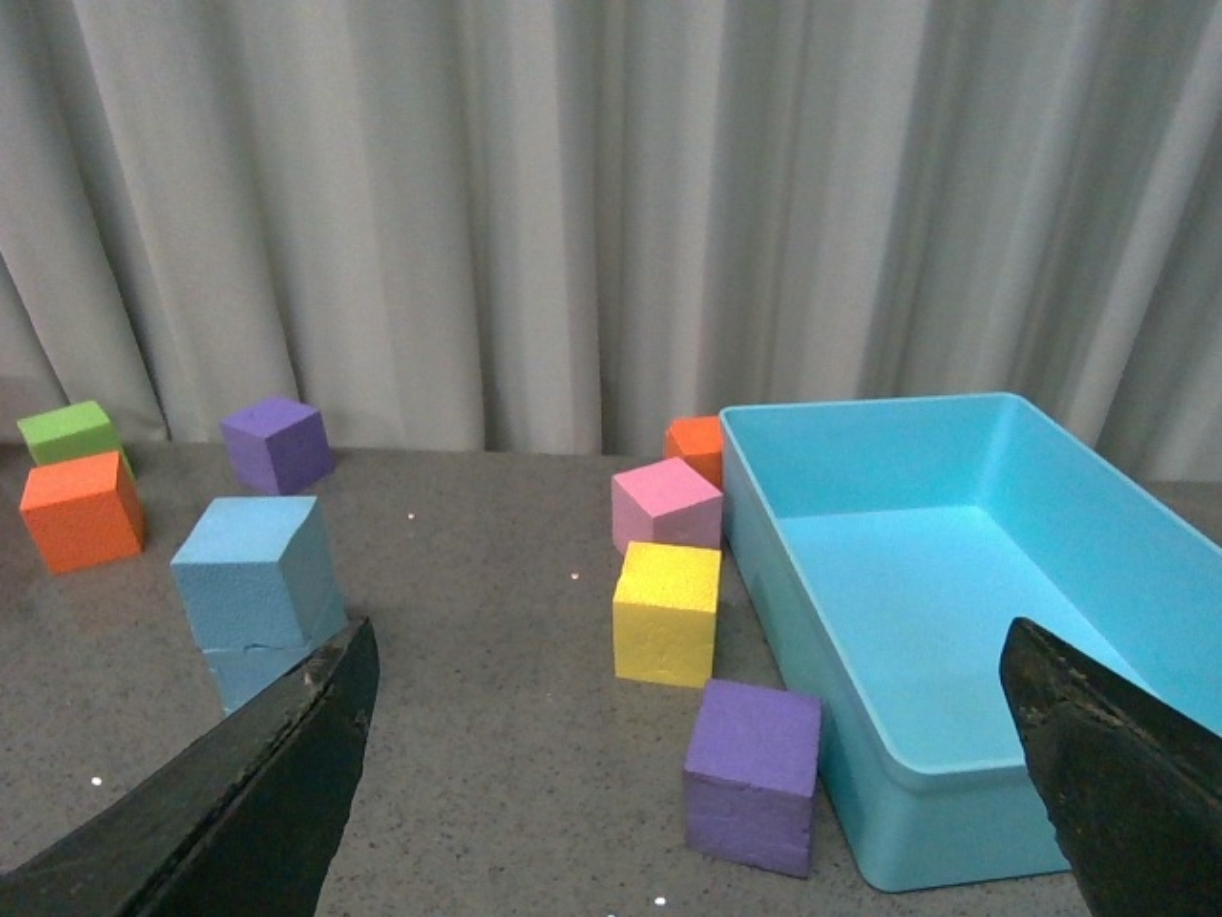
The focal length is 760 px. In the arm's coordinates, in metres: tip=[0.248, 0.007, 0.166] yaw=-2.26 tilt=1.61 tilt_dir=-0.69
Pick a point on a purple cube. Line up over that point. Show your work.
Purple cube: pixel (753, 772)
Spot straight below the gripper: below the image
Gap right in the image ≈ 0.049 m
Gap up in the image ≈ 0.159 m
Image right, in the arm's axes = (cos(yaw), sin(yaw)) = (cos(-2.26), sin(-2.26)) = (-0.636, -0.772)
Image up, in the arm's axes = (-sin(yaw), cos(yaw)) = (0.772, -0.636)
Move = gap right × image right + gap up × image up = 0.049 × (-0.636, -0.772) + 0.159 × (0.772, -0.636) = (0.092, -0.139) m
Goal = tip + move = (0.248, 0.007) + (0.092, -0.139) = (0.340, -0.132) m
Length of the move = √(0.092² + (-0.139)²) = 0.167 m
Lined up to begin with (within 0.02 m)? 0.167 ≥ 0.02, so no
